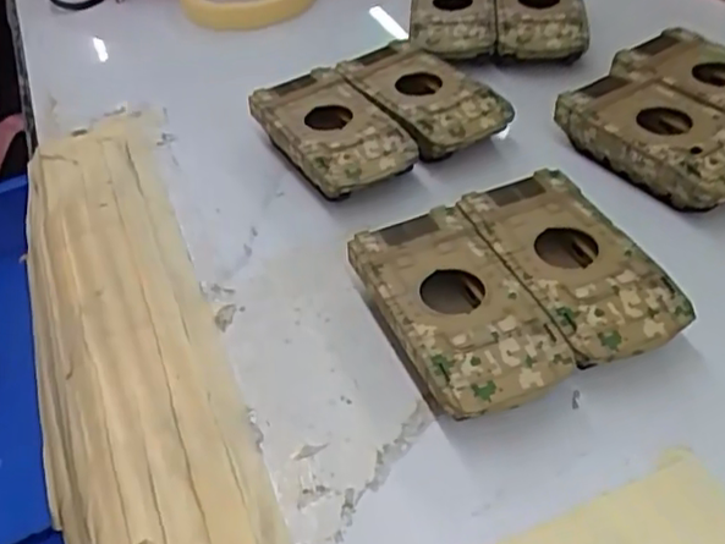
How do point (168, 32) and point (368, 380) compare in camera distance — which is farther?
point (168, 32)

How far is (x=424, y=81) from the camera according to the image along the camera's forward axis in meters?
0.401

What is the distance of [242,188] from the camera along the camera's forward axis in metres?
0.381

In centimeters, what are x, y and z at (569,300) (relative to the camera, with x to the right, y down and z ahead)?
(7.6, 1.0, 28.4)

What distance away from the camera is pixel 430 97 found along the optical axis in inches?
15.29

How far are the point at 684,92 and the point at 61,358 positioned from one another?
1.033ft

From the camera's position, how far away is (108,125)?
43.7cm

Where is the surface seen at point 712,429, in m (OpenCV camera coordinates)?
(0.120, 0.054, 0.266)

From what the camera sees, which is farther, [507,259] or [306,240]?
[306,240]

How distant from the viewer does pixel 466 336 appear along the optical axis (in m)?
0.274

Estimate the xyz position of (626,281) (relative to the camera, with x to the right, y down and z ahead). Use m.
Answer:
(0.098, 0.004, 0.288)

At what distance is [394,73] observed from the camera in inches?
16.20

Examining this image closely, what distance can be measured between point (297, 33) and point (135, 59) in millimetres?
141

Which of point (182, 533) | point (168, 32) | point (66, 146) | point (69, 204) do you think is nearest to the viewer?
point (182, 533)

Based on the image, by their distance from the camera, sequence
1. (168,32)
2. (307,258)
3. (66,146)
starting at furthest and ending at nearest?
1. (168,32)
2. (66,146)
3. (307,258)

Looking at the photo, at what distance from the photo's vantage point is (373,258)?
306 millimetres

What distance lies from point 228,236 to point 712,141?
22.2 cm

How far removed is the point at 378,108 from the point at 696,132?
148 mm

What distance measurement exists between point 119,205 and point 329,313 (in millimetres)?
133

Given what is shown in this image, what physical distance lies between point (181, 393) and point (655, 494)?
0.557 ft

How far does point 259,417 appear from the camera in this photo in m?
0.282

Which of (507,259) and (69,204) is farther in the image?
(69,204)

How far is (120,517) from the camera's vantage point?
252 mm
